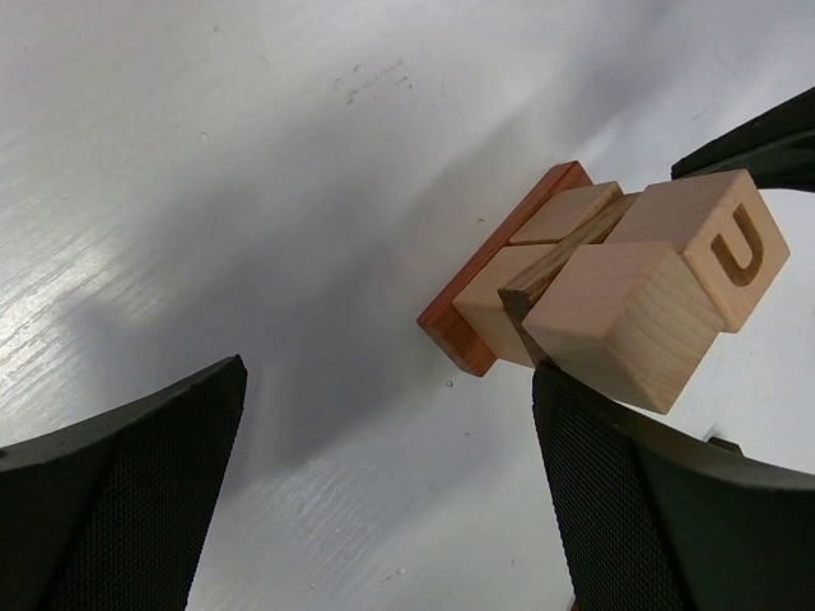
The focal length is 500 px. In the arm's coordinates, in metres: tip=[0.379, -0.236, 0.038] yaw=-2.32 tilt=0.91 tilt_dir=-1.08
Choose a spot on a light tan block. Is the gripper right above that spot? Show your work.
Light tan block: pixel (715, 217)
Where the gripper would land: (355, 354)
Offset right in the image ≈ 0.062 m
Offset up in the image ≈ 0.042 m
Image right, in the arm's axes = (cos(yaw), sin(yaw)) = (cos(-2.32), sin(-2.32)) = (-0.681, -0.732)
Image up, in the arm's axes = (-sin(yaw), cos(yaw)) = (0.732, -0.681)
Move = offset right · image right + offset up · image up = 0.062 · (-0.681, -0.732) + 0.042 · (0.732, -0.681) = (-0.011, -0.074) m
New position = tip + move = (0.379, -0.236) + (-0.011, -0.074) = (0.368, -0.310) m
Distance to move = √((-0.011)² + (-0.074)²) = 0.075 m
Lined up (within 0.02 m)? 0.075 ≥ 0.02, so no
